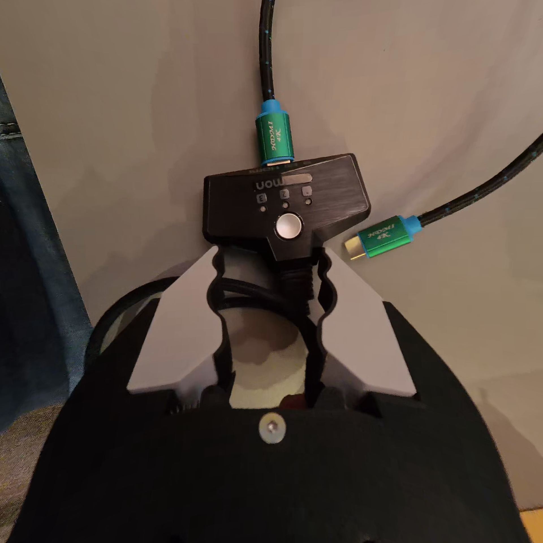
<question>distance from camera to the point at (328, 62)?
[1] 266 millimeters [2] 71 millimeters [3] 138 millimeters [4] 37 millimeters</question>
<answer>[3]</answer>
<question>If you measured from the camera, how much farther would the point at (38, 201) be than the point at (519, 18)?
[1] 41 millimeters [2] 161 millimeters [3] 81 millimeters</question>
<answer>[1]</answer>
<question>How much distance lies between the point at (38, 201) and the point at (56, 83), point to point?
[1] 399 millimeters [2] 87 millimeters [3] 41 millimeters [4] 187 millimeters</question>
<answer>[2]</answer>
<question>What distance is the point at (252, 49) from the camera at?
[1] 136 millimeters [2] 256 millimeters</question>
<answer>[1]</answer>
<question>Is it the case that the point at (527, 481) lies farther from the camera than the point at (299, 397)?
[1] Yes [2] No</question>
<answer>[1]</answer>
